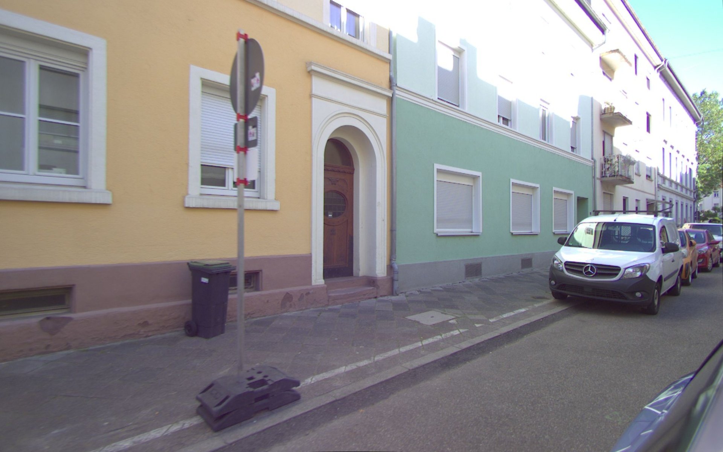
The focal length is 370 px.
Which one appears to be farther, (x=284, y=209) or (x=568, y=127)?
(x=568, y=127)

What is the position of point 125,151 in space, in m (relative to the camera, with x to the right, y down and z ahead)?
(-2.93, -0.85, 4.72)

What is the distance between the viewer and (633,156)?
21.4m

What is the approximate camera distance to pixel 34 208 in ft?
13.6

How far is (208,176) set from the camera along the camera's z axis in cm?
593

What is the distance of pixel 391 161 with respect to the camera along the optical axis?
26.1 feet

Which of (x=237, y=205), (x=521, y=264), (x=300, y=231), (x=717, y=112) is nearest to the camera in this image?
(x=237, y=205)

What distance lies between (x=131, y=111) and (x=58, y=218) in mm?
1498

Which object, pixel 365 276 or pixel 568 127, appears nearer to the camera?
pixel 365 276

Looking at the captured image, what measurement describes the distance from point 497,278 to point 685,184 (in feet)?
113

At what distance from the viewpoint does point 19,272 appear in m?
3.98

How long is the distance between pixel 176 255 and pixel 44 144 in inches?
79.4

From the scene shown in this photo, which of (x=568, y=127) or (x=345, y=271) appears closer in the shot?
(x=345, y=271)

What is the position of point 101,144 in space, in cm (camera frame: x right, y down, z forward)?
(-309, -90, 454)

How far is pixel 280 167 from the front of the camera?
6191 mm

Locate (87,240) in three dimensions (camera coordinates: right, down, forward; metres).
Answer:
(-3.20, 0.22, 4.45)

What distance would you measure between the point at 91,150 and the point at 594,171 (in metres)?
18.5

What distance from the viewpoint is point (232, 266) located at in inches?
197

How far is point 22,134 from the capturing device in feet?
14.3

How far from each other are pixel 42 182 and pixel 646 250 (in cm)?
931

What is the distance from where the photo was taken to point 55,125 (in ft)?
15.5

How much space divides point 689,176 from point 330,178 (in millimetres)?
41488

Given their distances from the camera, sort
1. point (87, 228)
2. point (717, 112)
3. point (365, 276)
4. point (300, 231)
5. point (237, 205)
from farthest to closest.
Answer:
point (717, 112), point (365, 276), point (300, 231), point (237, 205), point (87, 228)
